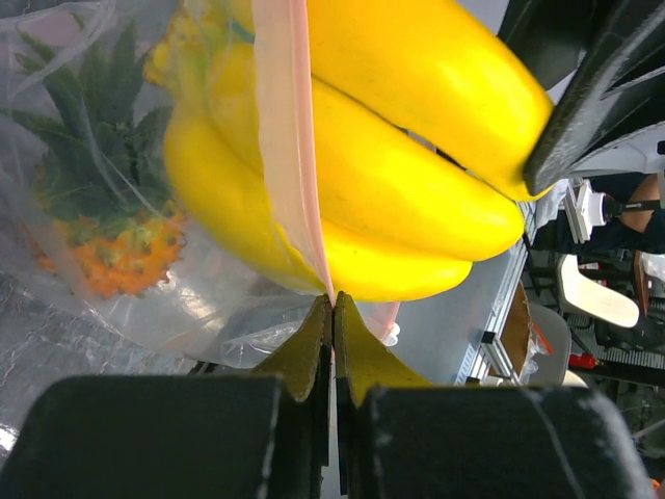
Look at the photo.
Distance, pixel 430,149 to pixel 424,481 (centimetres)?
Approx. 12.1 centimetres
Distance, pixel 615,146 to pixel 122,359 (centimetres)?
Approx. 37.7 centimetres
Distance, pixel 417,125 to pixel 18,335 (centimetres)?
Approx. 32.8 centimetres
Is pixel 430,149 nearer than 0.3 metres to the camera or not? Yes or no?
Yes
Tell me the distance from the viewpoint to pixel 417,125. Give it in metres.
Approx. 0.125 metres
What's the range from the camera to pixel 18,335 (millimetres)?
Approx. 297 millimetres
